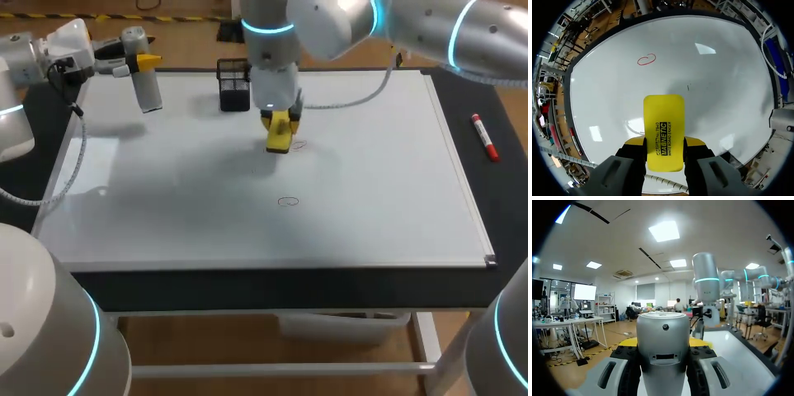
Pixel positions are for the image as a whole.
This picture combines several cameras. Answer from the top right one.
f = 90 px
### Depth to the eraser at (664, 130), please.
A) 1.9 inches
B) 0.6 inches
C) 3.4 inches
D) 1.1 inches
C

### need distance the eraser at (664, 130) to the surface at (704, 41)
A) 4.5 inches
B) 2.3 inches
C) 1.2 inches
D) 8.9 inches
D

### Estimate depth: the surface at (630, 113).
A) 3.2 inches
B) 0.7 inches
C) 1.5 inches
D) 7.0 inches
D

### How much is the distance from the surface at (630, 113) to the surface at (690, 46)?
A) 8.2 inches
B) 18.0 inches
A

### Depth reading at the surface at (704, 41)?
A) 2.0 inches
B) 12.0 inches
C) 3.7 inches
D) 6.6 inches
D

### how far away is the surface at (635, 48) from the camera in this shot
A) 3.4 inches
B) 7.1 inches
B

